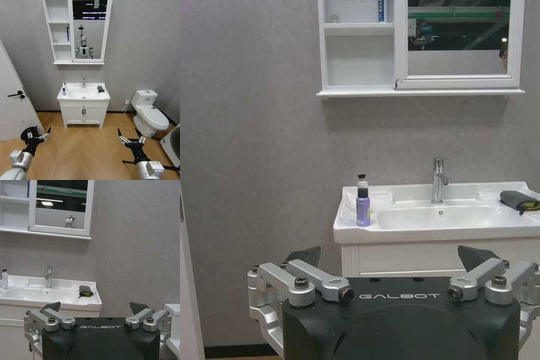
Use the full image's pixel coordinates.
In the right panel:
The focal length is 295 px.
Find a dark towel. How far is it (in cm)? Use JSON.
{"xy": [520, 199], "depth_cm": 108.1}
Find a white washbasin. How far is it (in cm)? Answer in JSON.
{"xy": [464, 228], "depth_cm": 81.6}
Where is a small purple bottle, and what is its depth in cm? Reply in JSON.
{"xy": [364, 208], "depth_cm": 91.8}
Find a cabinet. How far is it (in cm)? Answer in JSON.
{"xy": [358, 53], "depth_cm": 112.6}
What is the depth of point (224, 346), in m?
1.35
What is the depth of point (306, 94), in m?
1.14
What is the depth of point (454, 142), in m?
1.22
